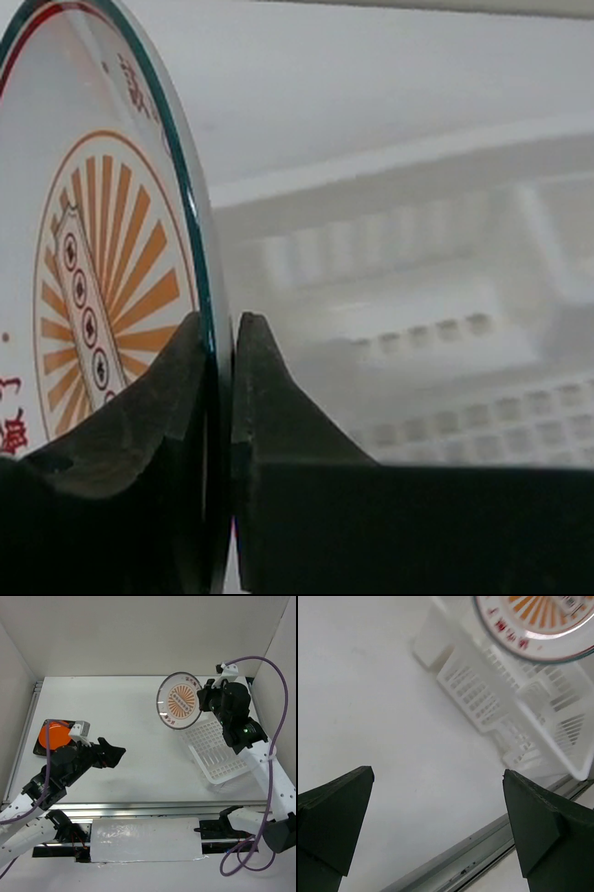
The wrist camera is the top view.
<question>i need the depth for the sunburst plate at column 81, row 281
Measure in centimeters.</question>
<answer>Roughly 21.5 cm.</answer>
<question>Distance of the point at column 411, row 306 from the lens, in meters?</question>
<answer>Close to 0.494 m.</answer>
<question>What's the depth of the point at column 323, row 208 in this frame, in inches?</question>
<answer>I'd estimate 15.9 in.</answer>
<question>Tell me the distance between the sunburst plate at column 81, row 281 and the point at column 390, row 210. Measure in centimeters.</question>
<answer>It's about 24.0 cm.</answer>
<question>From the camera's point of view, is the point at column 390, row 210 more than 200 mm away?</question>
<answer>Yes.</answer>
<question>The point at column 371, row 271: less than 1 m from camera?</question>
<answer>Yes.</answer>
